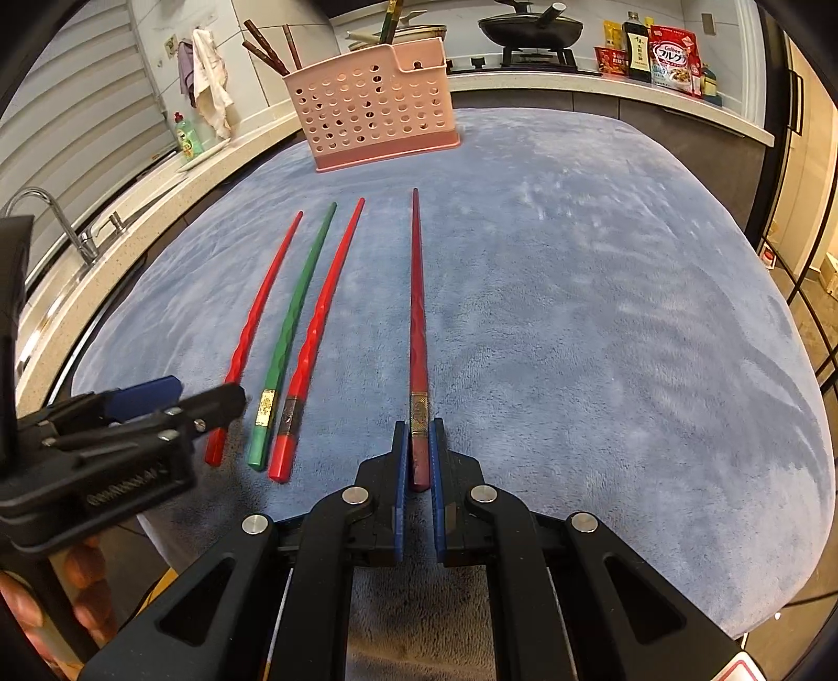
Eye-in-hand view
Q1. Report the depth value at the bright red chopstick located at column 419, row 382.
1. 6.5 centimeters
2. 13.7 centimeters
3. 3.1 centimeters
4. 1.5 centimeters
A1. 2

